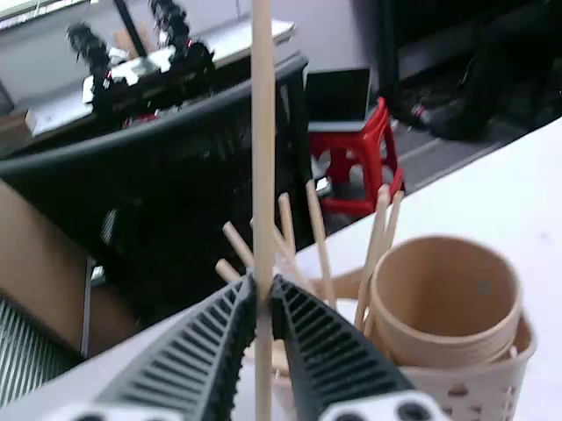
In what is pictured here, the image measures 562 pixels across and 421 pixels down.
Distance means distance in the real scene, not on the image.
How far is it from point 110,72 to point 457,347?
1090 mm

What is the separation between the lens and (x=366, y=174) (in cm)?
139.2

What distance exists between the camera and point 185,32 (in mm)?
1039

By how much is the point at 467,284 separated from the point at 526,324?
0.132 feet

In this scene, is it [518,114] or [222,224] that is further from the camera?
[518,114]

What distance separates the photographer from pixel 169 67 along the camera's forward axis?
3.506 feet

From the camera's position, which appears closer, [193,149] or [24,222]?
[193,149]

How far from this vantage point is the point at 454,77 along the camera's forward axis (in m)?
2.191

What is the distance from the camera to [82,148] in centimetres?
51.0

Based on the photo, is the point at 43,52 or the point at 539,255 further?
the point at 43,52

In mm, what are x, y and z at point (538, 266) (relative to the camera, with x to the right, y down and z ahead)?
(265, 57, 411)

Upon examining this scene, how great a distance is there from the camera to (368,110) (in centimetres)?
137.1

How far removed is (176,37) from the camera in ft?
3.394

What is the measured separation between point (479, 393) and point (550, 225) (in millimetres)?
324

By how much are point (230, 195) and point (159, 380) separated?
1.967 feet

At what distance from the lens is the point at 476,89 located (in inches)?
65.86

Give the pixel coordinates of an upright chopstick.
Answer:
(262, 132)

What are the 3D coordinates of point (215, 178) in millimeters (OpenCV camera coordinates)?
(-107, -53, 633)
